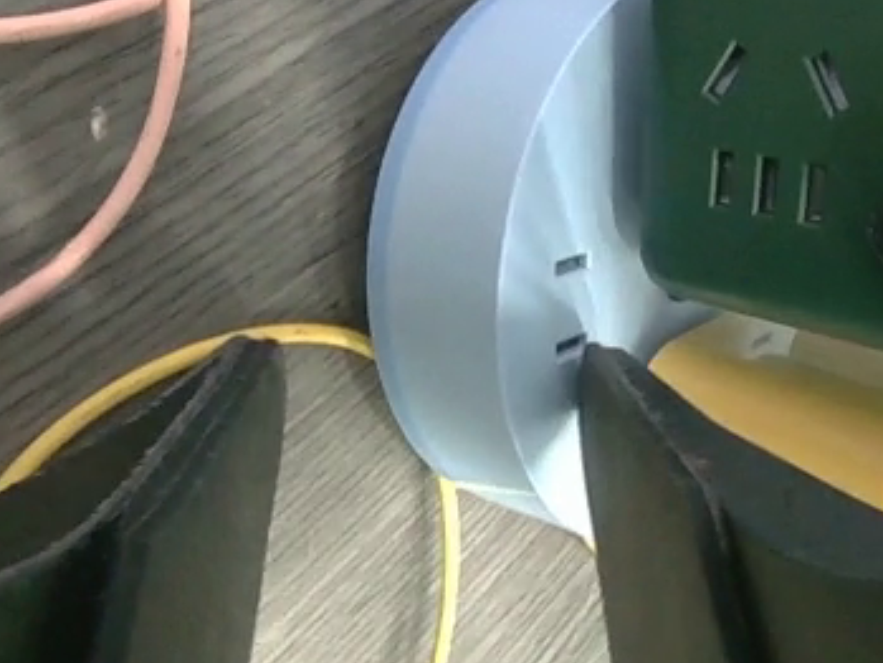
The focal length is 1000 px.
Input: Before grasping the dark green adapter @ [853, 36], should you move the gripper right?
Output: yes
